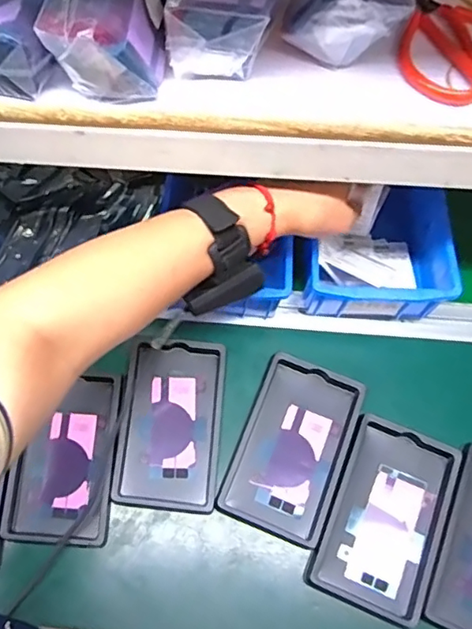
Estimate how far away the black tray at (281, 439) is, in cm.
51.2
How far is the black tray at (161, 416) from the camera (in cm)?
52.2
